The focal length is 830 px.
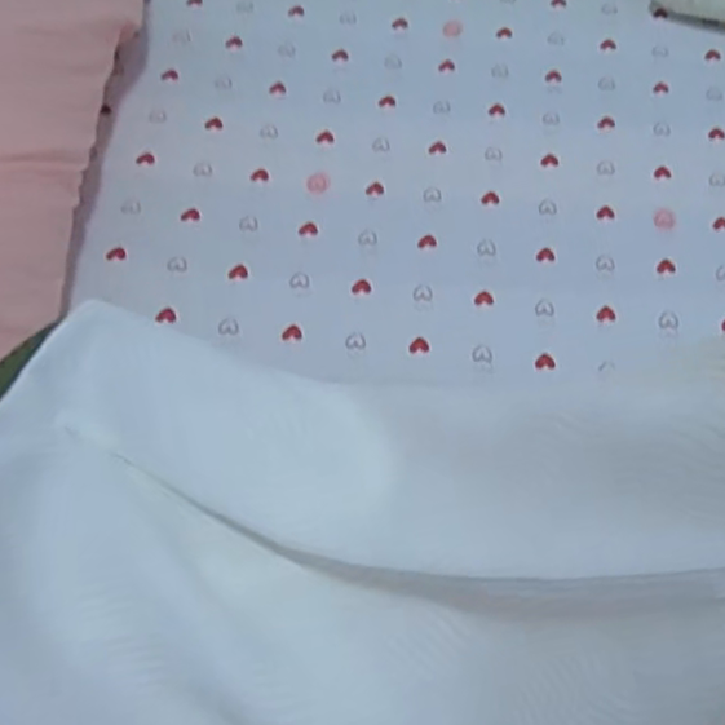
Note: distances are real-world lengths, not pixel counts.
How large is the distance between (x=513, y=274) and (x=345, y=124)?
0.200 m

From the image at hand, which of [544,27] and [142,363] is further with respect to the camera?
[544,27]

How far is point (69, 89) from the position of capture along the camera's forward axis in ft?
1.973

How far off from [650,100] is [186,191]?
0.413 m

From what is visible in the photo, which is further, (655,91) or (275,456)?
(655,91)

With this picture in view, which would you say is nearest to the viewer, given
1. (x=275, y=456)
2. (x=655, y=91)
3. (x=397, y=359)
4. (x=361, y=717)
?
(x=361, y=717)

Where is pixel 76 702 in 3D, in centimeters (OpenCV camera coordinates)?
(-12.1, 14.3, 38.7)

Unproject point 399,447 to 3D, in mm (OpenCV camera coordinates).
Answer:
(22, 46, 467)

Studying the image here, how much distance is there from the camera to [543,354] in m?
0.631

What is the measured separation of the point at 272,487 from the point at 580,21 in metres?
0.539

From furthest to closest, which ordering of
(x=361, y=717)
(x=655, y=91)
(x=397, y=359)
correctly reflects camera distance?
(x=655, y=91) → (x=397, y=359) → (x=361, y=717)

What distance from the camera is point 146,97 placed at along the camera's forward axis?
719 mm

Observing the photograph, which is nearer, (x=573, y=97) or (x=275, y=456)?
(x=275, y=456)

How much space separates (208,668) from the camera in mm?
402

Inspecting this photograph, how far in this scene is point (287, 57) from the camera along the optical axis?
73.0 cm

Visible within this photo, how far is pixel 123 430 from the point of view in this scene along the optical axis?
1.504ft

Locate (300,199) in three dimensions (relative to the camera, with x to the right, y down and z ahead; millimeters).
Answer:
(-51, -137, 683)

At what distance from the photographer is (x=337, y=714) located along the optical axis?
394mm

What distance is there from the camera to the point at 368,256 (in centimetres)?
66.6

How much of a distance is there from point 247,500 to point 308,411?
6.5cm

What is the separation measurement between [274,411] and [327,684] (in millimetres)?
147

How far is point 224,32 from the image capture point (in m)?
0.742

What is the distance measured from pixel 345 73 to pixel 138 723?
0.537m
